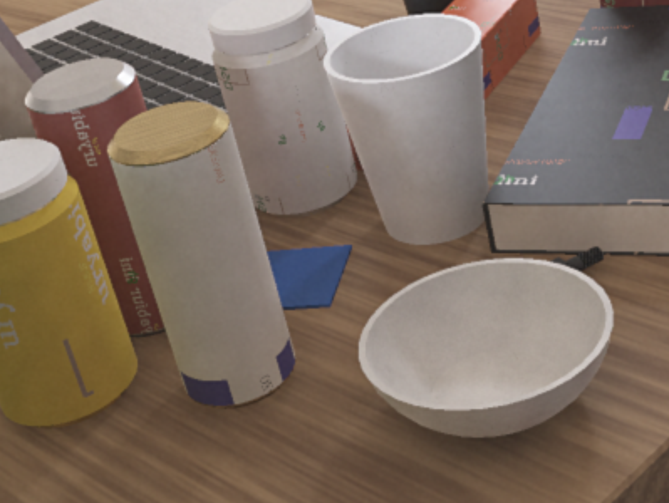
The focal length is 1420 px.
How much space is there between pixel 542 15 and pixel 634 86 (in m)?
0.205

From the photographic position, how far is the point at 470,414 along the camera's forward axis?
0.561 meters

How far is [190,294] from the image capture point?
2.038 ft

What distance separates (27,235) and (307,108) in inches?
7.74

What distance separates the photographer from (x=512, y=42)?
35.59 inches

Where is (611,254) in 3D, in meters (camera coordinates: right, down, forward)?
(0.136, 0.001, 0.695)

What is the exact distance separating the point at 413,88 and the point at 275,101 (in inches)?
3.91

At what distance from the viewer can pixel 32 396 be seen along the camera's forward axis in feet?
2.163

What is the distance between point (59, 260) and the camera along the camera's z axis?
2.078 ft

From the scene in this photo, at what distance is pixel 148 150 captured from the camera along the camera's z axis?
1.941ft

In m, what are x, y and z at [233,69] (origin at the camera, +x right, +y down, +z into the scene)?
(-0.053, -0.096, 0.752)

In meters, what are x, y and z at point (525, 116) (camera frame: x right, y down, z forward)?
(0.114, -0.081, 0.845)

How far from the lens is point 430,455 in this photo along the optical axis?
597mm

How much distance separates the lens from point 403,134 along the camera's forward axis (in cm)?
70.1

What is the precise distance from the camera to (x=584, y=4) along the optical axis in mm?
974
